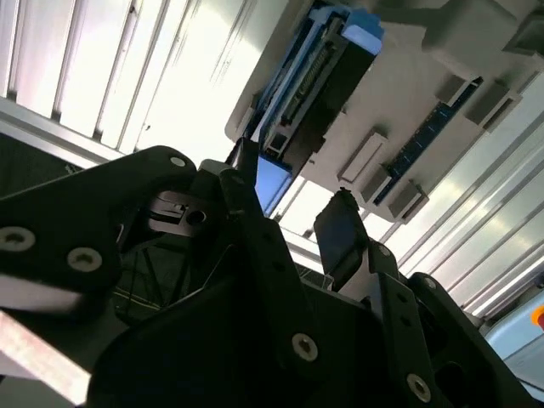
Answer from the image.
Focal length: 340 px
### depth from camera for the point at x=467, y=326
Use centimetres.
around 10.0 cm

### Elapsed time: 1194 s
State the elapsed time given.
The elapsed time is 1194 s.

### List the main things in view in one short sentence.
A black gripper, a grey fixture holding a black and blue part, a small dark blue strip in a holder, and a ridged metal surface are in view.

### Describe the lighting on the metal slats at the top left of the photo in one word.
Bright

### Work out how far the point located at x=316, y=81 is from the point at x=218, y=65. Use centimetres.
around 17.0 cm

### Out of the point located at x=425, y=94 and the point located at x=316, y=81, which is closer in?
the point located at x=316, y=81

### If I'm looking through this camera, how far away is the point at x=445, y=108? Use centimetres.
around 28.4 cm

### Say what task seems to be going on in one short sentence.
A robot gripper seems to be reaching for or placing a black and blue part at a grey fixture.

